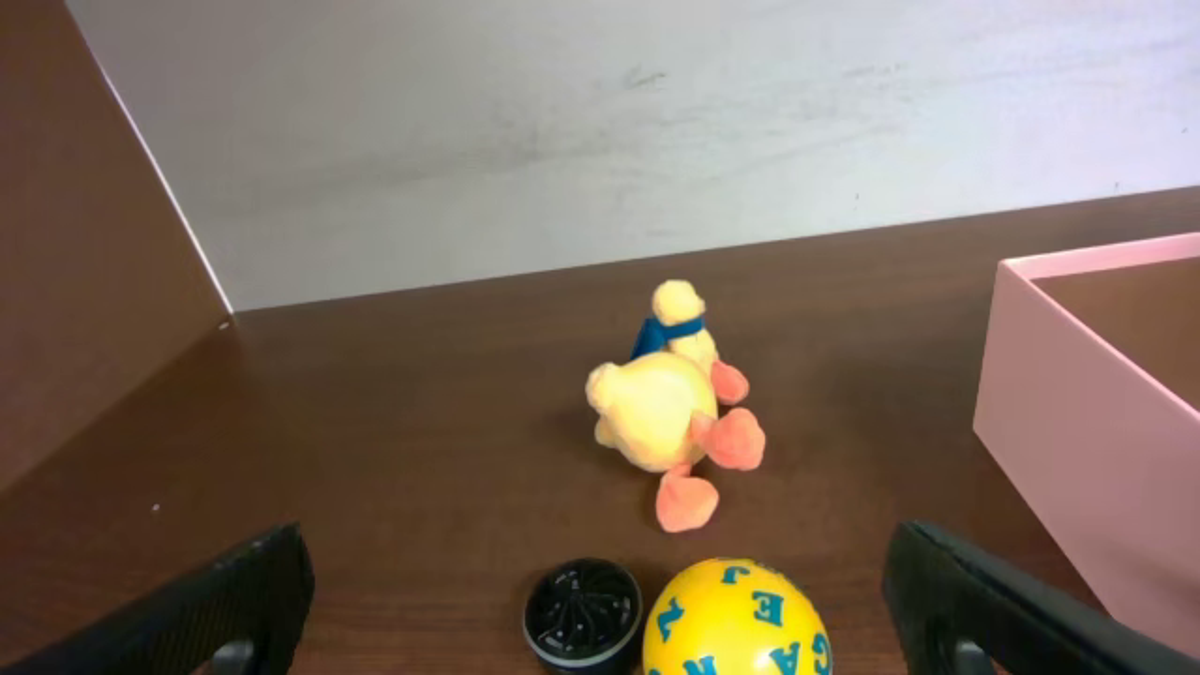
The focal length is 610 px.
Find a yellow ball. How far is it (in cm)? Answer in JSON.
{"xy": [735, 625], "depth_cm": 20.8}
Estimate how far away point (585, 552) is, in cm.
31.4
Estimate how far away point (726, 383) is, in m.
0.384
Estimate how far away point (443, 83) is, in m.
0.570
